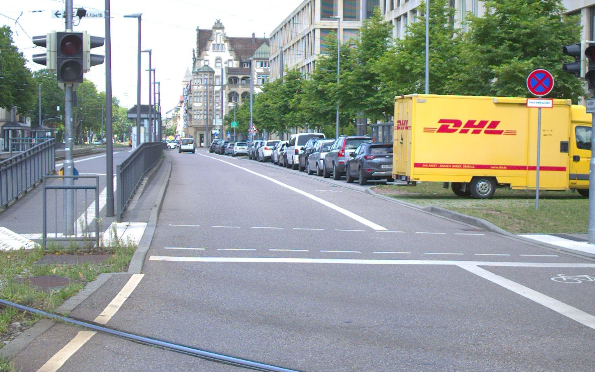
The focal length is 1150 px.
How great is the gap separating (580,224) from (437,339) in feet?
39.2

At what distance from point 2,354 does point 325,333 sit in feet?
7.54

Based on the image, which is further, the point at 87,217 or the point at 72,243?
the point at 87,217

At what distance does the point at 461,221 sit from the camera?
64.6 ft

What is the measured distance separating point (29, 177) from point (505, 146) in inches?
511

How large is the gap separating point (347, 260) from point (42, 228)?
5.56 m

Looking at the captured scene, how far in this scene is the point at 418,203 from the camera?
79.1ft

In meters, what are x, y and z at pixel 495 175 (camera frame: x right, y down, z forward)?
(5.37, -0.27, 31.06)

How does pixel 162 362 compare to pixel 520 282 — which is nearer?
pixel 162 362

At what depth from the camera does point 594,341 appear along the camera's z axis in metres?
8.11

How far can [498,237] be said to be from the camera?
659 inches

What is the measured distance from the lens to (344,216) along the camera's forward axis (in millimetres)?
19781

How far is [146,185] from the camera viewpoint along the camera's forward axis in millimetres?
24686

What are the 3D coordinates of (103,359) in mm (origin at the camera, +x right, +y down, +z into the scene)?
(-1240, 1101, 7326)

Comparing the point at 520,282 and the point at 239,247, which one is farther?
the point at 239,247

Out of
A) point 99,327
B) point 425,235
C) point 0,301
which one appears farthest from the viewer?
point 425,235

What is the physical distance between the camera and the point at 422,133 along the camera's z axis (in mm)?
30584

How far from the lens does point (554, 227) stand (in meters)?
18.8

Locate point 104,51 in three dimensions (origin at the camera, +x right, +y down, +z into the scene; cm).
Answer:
(-287, -199, 1703)

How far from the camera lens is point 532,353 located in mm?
7705

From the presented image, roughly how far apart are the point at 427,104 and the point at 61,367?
2420 cm

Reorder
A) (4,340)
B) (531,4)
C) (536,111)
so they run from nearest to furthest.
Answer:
(4,340) → (536,111) → (531,4)

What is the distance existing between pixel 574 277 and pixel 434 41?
3686cm
